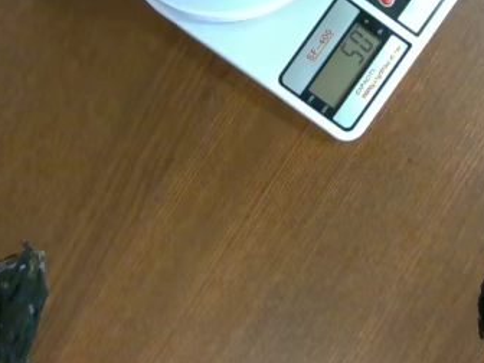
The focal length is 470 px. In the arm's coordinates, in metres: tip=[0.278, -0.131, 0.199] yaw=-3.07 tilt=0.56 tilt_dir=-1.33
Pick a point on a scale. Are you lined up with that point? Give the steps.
Scale: at (321, 23)
Going straight down, the gripper lands at: (302, 202)
Gap right in the image ≈ 0.012 m
Gap up in the image ≈ 0.111 m
Image right, in the arm's axes = (cos(yaw), sin(yaw)) = (cos(-3.07), sin(-3.07)) = (-0.997, -0.072)
Image up, in the arm's axes = (-sin(yaw), cos(yaw)) = (0.072, -0.997)
Move = gap right × image right + gap up × image up = 0.012 × (-0.997, -0.072) + 0.111 × (0.072, -0.997) = (-0.004, -0.112) m
Goal = tip + move = (0.278, -0.131) + (-0.004, -0.112) = (0.274, -0.243) m
Length of the move = √((-0.004)² + (-0.112)²) = 0.112 m
Lined up (within 0.02 m)? 0.112 ≥ 0.02, so no
